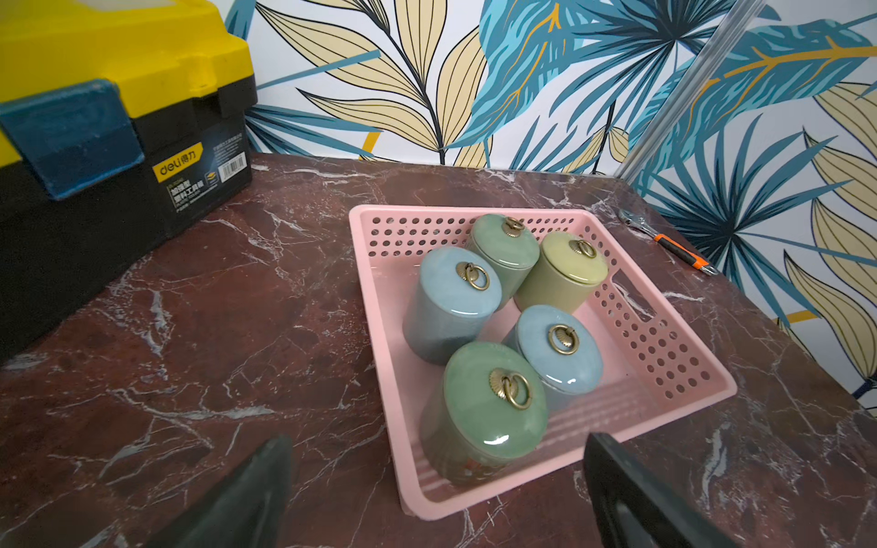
Q: Should someone push the yellow-green canister located at (571, 269) rightward, as the camera sees it, to bring it within the gripper's reach?
A: no
Q: Which way, right or left, would I slide the gripper in a photo edit to move it toward the yellow-green canister located at (571, 269)?
A: right
